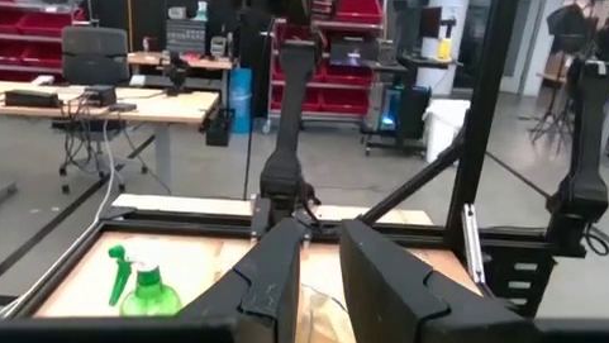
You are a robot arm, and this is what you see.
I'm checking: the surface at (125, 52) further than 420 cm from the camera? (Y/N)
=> N
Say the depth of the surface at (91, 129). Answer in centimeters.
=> 257.1 cm
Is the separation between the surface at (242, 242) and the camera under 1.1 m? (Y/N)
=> Y
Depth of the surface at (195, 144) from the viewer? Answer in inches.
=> 155.0 in
